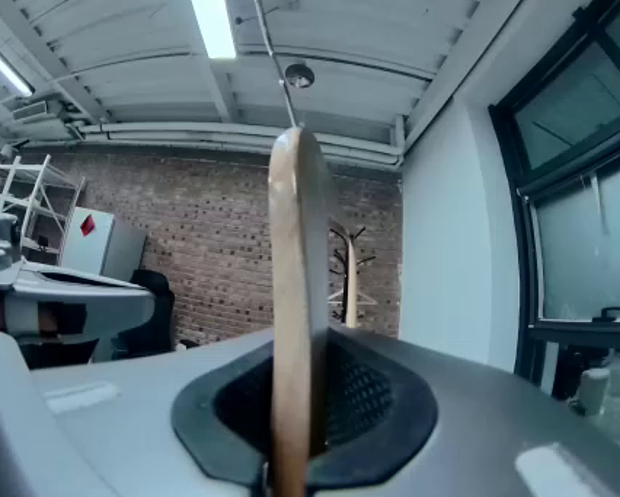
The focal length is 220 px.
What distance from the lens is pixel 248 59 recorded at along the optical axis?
4.479 ft

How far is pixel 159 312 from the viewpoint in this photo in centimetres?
151.8

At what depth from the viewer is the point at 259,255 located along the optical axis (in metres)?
2.022

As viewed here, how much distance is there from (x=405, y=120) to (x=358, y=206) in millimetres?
987

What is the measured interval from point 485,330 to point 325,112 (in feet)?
7.106

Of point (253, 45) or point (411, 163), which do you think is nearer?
point (253, 45)

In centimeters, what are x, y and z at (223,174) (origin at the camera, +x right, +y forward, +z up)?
(-90.8, 212.3, 75.9)

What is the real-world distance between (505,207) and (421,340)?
3.682 feet

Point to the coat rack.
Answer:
[352, 274]

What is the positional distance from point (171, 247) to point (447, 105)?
2.770 metres

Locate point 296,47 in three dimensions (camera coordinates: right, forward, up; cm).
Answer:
(-10.8, 123.1, 146.5)

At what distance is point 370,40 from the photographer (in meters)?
1.102

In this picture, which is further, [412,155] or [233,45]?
[412,155]

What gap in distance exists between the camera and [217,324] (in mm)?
1914

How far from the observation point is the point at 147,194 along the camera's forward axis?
6.706 feet

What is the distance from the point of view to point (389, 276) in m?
2.045

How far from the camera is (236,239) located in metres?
2.032

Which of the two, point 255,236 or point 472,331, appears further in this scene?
point 255,236
